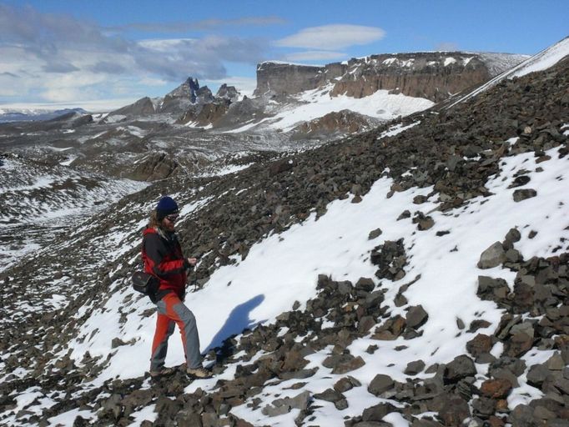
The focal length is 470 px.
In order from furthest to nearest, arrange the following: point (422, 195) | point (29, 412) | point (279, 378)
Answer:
point (422, 195)
point (29, 412)
point (279, 378)

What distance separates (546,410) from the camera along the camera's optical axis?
4.42 meters

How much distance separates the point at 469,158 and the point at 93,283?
630 inches

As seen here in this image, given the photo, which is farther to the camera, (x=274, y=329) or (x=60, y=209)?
(x=60, y=209)

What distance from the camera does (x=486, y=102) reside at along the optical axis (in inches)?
662

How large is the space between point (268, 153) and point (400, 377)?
6782cm

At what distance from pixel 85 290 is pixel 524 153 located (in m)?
16.7

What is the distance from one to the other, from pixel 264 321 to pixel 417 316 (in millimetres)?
3180

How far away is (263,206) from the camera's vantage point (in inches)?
619

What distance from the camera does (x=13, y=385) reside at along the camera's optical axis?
34.1ft

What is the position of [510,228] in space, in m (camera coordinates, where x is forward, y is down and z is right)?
(7.44, 0.23, 3.59)

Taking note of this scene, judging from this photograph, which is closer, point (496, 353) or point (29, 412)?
point (496, 353)

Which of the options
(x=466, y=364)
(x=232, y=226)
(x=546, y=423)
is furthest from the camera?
(x=232, y=226)

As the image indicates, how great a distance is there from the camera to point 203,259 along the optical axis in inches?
546

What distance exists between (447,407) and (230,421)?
250cm

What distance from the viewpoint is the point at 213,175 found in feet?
160

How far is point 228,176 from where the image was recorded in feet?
116

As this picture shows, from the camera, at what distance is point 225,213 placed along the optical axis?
1777 cm

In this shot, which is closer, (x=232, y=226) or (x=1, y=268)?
(x=232, y=226)

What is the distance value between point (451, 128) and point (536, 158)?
17.2 feet

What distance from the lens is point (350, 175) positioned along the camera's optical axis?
14.0m

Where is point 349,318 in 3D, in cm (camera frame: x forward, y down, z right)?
(775, 173, 107)

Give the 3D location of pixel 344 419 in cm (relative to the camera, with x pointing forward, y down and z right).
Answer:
(511, 226, 65)
